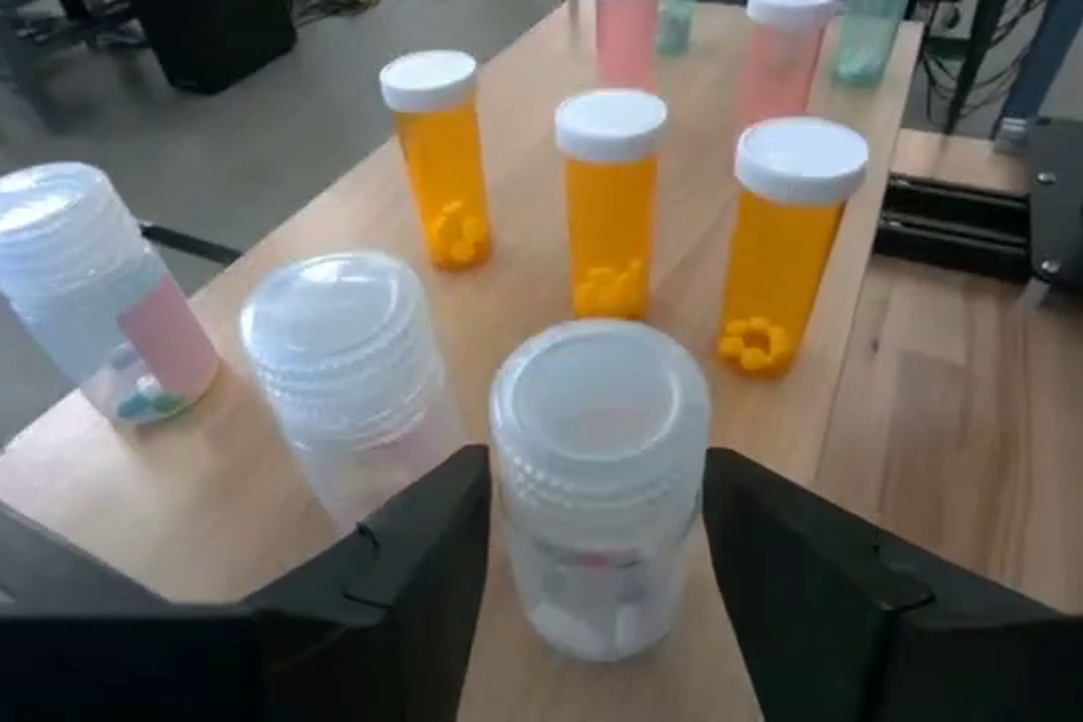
If the column index for the pink bottle located at 628,73 were accidentally copied from the white cap located at 801,153, would it be too small or too large, with columns numbered left to right?
a: too small
b: too large
b: too large
Poking the pink bottle located at 628,73 so it drifts away from the white cap located at 801,153: left or right side, as the camera sees it?
a: left
b: right
b: right
A helper must lay a rope straight from the camera to one object. Which requires the shortest rope, the white cap located at 801,153 or the pink bottle located at 628,73?
a: the white cap
b: the pink bottle
a: the white cap
